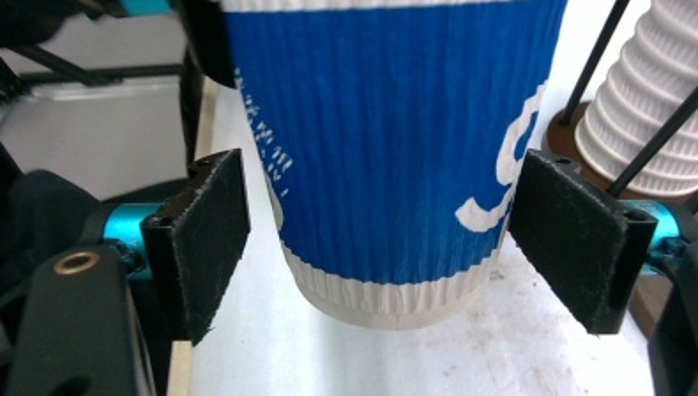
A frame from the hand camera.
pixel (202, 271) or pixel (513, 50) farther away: pixel (202, 271)
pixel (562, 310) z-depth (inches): 7.8
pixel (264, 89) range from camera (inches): 2.8
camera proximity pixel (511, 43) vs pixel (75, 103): pixel (511, 43)
